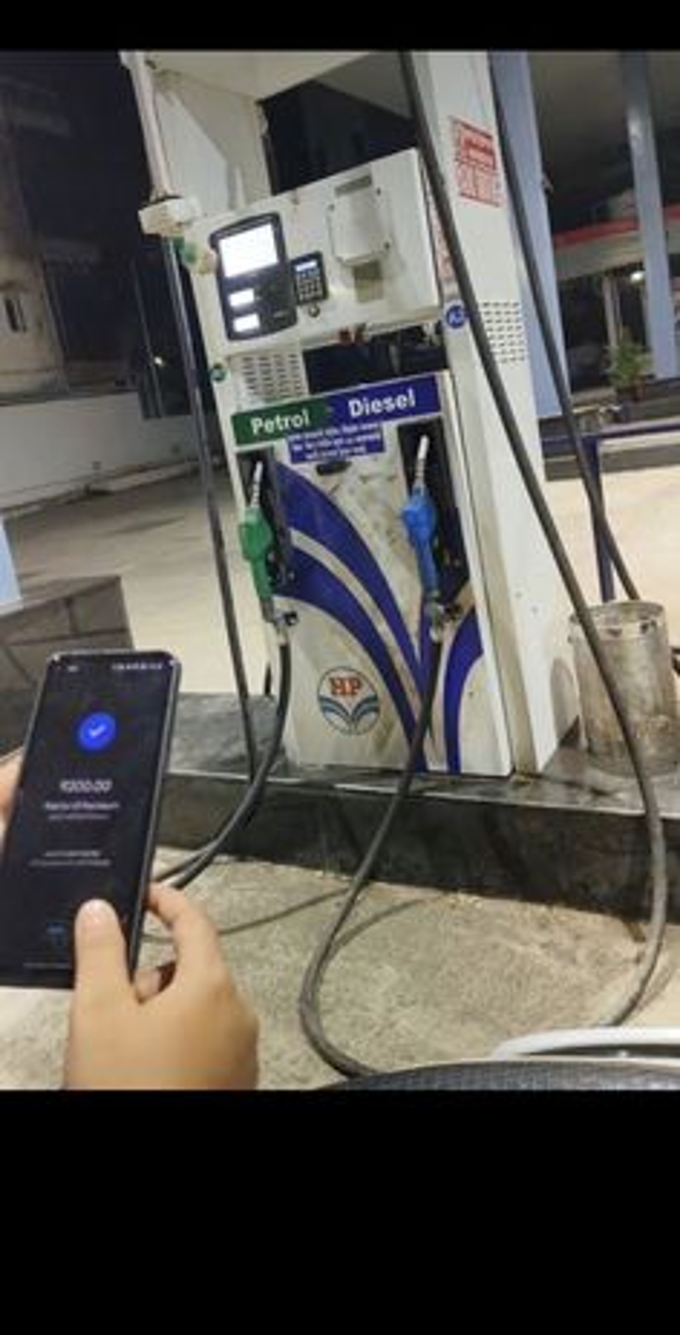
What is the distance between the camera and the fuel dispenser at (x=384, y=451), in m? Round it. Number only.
3.30
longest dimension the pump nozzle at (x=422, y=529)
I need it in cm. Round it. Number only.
39
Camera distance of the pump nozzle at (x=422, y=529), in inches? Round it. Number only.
124
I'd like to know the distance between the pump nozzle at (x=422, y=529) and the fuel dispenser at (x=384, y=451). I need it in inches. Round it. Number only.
10
